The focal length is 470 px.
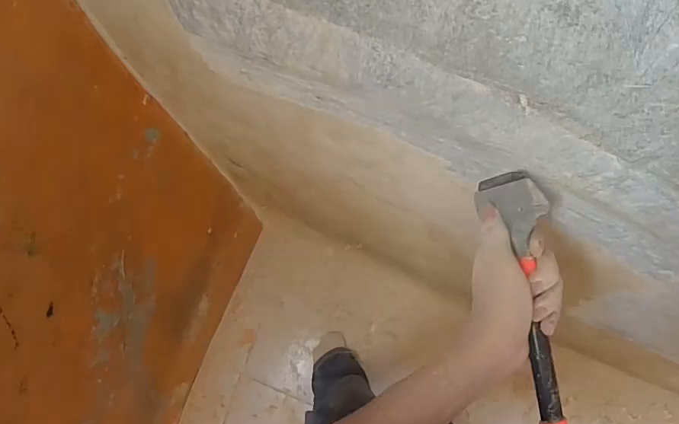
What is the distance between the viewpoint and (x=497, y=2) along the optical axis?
0.631 ft

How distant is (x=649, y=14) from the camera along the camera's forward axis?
5.67 inches

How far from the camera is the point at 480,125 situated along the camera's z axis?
0.31m

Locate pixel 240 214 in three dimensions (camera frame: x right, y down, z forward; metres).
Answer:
(-0.271, 0.004, 1.263)

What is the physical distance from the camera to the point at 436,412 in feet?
1.09

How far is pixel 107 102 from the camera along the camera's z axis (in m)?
0.57

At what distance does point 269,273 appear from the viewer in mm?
1430

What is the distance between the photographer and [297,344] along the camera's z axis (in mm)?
1384

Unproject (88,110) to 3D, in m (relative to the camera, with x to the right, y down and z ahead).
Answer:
(-0.333, -0.133, 0.537)

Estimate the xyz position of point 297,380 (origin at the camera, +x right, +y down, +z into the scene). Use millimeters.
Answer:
(-143, 499, 1353)

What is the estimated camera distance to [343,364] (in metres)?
1.32

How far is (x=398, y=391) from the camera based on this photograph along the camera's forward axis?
0.34 metres
